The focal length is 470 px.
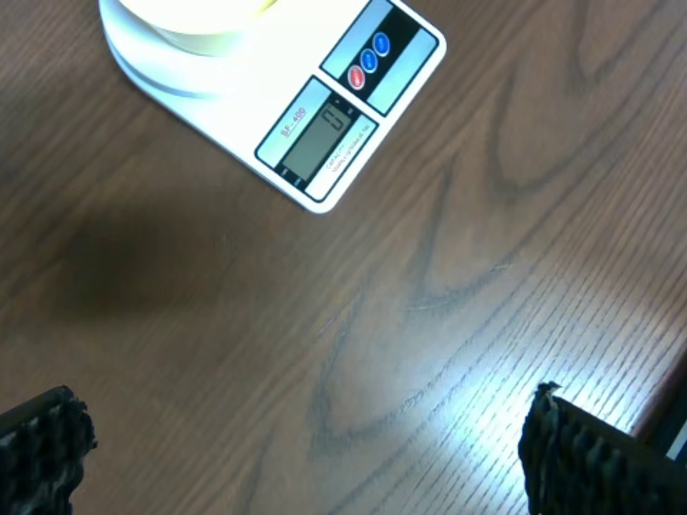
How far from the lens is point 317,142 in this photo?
0.304 meters

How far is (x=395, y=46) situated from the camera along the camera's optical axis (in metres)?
0.315

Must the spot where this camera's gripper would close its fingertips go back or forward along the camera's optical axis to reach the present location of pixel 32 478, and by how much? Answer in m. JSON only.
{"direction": "back", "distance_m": 0.017}

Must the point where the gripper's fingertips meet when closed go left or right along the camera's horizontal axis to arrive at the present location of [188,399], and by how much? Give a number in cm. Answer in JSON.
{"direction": "left", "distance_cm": 9.4}

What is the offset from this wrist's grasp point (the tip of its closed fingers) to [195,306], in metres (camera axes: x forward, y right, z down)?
(0.210, -0.091, -0.001)

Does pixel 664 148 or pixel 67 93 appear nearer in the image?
pixel 67 93

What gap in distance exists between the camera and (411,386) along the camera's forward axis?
30.8 centimetres

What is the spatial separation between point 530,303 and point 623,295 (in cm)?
6.3

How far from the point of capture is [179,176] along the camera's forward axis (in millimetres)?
314

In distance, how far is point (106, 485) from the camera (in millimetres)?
288

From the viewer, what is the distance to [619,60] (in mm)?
343

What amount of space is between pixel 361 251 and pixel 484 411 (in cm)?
13.2

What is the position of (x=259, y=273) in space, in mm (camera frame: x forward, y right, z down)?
(310, -57, 11)

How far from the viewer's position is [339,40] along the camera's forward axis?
0.309 m

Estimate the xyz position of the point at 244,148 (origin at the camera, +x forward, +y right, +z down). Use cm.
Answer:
(29.6, -6.5, -7.1)

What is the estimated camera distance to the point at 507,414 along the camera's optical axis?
1.017ft

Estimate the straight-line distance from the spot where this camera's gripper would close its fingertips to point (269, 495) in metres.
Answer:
0.236

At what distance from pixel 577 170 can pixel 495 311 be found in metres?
0.114

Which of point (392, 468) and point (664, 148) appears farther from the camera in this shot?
point (664, 148)

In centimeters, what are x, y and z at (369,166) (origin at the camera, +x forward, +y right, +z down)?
(32.3, 1.7, -6.3)

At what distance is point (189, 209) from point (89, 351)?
4.55 inches

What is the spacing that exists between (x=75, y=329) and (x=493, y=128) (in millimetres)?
317

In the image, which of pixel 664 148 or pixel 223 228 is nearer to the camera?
pixel 223 228

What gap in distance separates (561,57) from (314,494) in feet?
1.130

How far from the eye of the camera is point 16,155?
309 mm
